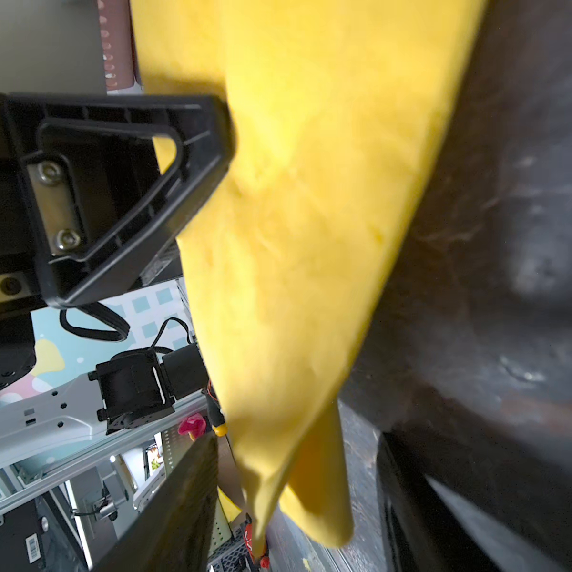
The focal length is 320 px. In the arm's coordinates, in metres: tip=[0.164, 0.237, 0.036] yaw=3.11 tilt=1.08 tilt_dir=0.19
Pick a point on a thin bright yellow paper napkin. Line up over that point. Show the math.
Thin bright yellow paper napkin: pixel (335, 78)
Where the gripper would land: (293, 457)
Error right in the image ≈ -0.009 m, after correcting for the viewing angle (in raw pixels, the point is right of the landing spot)
Error up in the image ≈ 0.090 m
Image right, in the arm's axes = (cos(yaw), sin(yaw)) = (cos(3.11), sin(3.11)) = (-1.000, 0.032)
Image up, in the arm's axes = (-sin(yaw), cos(yaw)) = (-0.032, -1.000)
Move = error right * image right + error up * image up = -0.009 * (-1.000, 0.032) + 0.090 * (-0.032, -1.000) = (0.006, -0.090) m
New position = tip + move = (0.164, 0.237) + (0.006, -0.090) = (0.170, 0.147) m
Distance to move = sqrt(0.006^2 + (-0.090)^2) = 0.090 m
Already lined up (within 0.02 m)? 0.090 >= 0.02, so no
